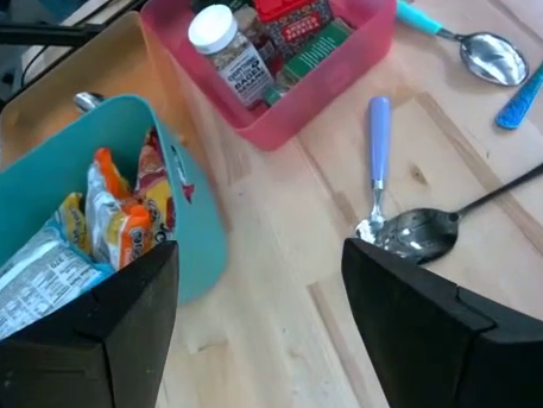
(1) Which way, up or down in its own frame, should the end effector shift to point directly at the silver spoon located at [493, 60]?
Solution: up
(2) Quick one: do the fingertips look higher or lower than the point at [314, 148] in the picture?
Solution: lower
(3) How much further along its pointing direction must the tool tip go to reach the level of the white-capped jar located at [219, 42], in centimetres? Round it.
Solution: approximately 27 centimetres
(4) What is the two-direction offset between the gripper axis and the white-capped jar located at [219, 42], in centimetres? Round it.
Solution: left 2 centimetres, then up 6 centimetres
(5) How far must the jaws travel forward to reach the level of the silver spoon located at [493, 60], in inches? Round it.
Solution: approximately 10 inches
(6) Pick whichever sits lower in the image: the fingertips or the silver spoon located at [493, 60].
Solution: the fingertips
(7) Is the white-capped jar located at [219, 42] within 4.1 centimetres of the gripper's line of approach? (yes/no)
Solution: no
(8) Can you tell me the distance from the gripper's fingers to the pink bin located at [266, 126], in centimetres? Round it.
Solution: approximately 27 centimetres
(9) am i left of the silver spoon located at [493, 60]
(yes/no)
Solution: yes
